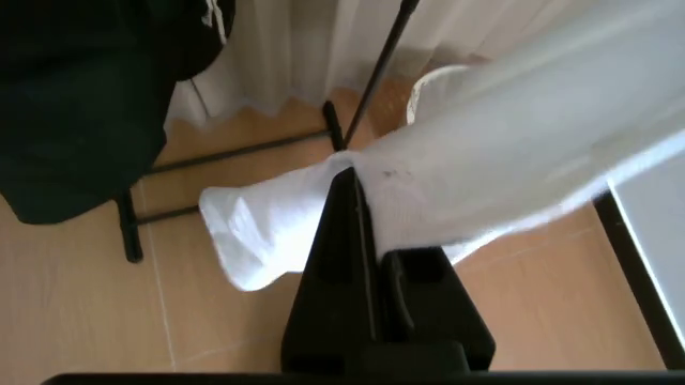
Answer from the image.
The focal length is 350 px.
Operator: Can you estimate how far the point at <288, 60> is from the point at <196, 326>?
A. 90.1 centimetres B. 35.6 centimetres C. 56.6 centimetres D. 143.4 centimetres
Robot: A
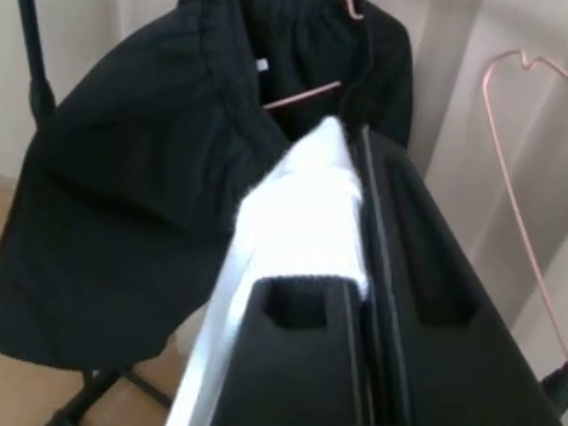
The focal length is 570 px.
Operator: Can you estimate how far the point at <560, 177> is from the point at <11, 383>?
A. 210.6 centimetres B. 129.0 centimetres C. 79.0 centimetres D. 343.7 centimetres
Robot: B
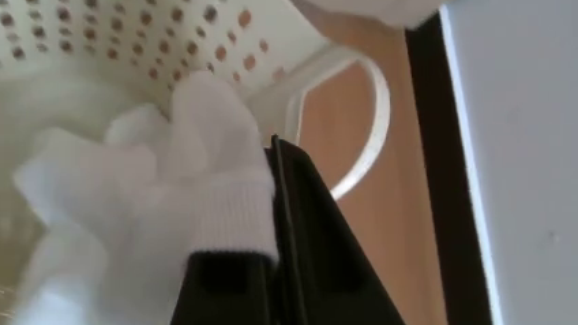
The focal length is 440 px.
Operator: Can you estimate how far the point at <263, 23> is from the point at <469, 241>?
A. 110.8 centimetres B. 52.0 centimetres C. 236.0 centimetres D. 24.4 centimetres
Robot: B
